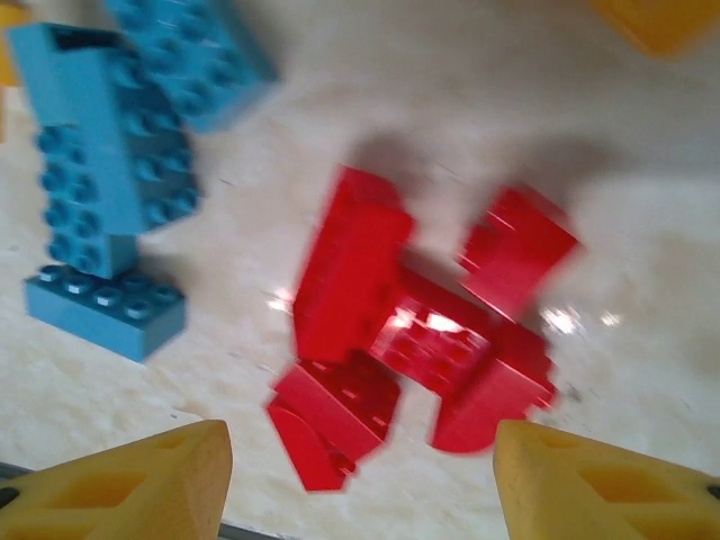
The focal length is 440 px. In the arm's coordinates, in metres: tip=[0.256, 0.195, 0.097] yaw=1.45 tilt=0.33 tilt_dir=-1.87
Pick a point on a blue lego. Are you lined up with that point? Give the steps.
Blue lego: at (81, 242)
Going straight down, the gripper lands at: (425, 303)
Error right in the picture ≈ -0.151 m
Error up in the picture ≈ 0.009 m
Picture right, in the arm's axes = (cos(yaw), sin(yaw)) = (cos(1.45), sin(1.45)) = (0.121, 0.993)
Picture up, in the arm's axes = (-sin(yaw), cos(yaw)) = (-0.993, 0.121)
Move = error right × picture right + error up × picture up = -0.151 × (0.121, 0.993) + 0.009 × (-0.993, 0.121) = (-0.027, -0.149) m
Goal = tip + move = (0.256, 0.195) + (-0.027, -0.149) = (0.229, 0.046) m
Length of the move = √((-0.027)² + (-0.149)²) = 0.151 m
Lined up (within 0.02 m)? 0.151 ≥ 0.02, so no
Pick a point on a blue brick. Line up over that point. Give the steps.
Blue brick: at (128, 314)
Going straight down, the gripper lands at: (425, 303)
Error right in the picture ≈ -0.125 m
Error up in the picture ≈ -0.018 m
Picture right, in the arm's axes = (cos(yaw), sin(yaw)) = (cos(1.45), sin(1.45)) = (0.121, 0.993)
Picture up, in the arm's axes = (-sin(yaw), cos(yaw)) = (-0.993, 0.121)
Move = error right × picture right + error up × picture up = -0.125 × (0.121, 0.993) + (-0.018) × (-0.993, 0.121) = (0.003, -0.126) m
Goal = tip + move = (0.256, 0.195) + (0.003, -0.126) = (0.259, 0.069) m
Length of the move = √(0.003² + (-0.126)²) = 0.126 m
Lined up already (within 0.02 m)? 0.126 ≥ 0.02, so no
